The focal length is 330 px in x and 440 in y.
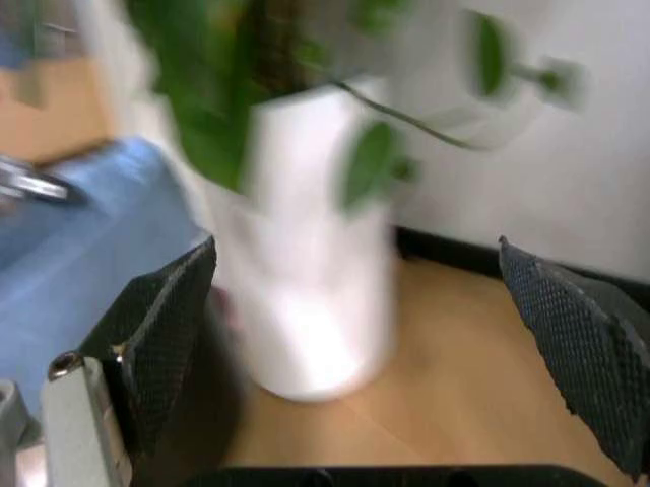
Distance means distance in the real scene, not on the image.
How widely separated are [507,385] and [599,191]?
0.334 meters

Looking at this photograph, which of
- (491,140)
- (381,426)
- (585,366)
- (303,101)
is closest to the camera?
(585,366)

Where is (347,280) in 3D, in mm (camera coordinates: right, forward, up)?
(47, 591, -47)

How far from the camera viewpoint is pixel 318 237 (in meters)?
0.551

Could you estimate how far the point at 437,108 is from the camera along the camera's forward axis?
2.653ft

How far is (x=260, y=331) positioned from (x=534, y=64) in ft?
2.187

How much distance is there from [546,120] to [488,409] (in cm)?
44.2

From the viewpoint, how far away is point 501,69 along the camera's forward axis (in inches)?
14.24

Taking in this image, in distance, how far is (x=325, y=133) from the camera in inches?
19.28

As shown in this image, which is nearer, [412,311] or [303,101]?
[303,101]

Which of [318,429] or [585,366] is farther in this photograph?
[318,429]

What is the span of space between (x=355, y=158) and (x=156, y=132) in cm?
65.9

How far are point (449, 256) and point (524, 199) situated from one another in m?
0.225

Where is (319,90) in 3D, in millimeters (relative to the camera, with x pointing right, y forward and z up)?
(-3, 476, 168)

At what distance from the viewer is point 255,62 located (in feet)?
1.202

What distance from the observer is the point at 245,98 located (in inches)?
14.39

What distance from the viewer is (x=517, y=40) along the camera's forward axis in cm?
64.5

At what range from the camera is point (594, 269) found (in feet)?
2.147

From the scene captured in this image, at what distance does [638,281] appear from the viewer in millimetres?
617

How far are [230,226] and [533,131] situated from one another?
2.056 ft

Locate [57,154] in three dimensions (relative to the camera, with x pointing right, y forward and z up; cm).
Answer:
(-65.8, 81.3, 16.9)

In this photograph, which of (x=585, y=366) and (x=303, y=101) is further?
(x=303, y=101)

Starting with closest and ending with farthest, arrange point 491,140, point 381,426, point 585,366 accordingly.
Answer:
point 585,366 → point 381,426 → point 491,140
